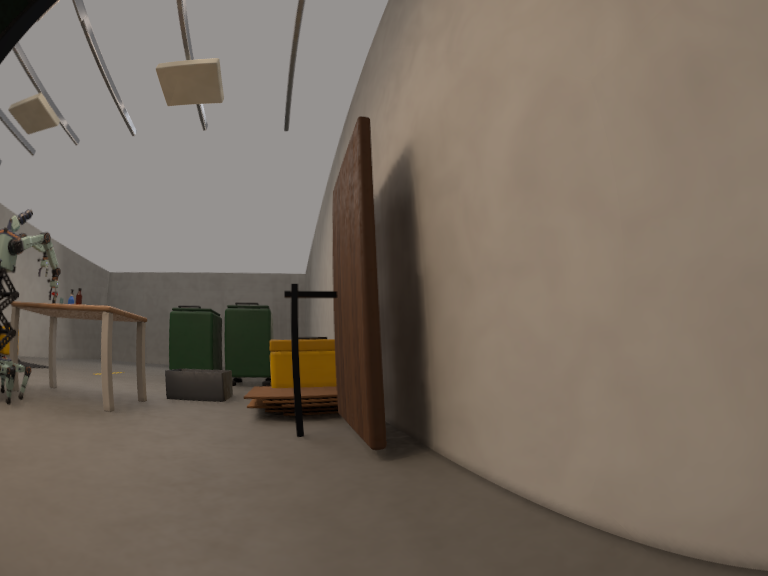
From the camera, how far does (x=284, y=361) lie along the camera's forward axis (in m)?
2.37

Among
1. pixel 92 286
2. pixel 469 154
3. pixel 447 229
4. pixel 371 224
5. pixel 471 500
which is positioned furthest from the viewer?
pixel 92 286

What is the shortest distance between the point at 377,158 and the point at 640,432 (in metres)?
2.15

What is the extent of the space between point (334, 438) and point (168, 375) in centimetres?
199.0

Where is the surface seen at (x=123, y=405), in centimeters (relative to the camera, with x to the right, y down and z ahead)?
(-208.3, 93.9, 168.7)

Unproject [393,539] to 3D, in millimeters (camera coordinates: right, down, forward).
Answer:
(22, 585, 543)

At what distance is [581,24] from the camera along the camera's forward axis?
0.43 m

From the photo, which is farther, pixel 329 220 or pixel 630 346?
pixel 329 220

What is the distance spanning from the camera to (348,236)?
1.54m

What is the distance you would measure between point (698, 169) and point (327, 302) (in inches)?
177.87

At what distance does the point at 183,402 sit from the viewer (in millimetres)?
2217

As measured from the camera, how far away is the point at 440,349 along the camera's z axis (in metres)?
1.19

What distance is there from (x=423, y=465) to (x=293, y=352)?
89.8cm

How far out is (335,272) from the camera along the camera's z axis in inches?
76.52

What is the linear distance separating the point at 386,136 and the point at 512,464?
1.95 metres

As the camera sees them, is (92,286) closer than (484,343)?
No

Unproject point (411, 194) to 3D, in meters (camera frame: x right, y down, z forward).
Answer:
(0.138, -0.471, 1.487)

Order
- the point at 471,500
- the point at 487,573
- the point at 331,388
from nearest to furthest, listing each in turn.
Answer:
the point at 487,573
the point at 471,500
the point at 331,388

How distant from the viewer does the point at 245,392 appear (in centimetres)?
320.8

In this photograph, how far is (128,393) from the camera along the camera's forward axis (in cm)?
223.2

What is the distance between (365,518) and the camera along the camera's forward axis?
0.65 meters

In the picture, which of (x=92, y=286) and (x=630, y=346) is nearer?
(x=630, y=346)

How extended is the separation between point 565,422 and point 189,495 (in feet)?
3.54
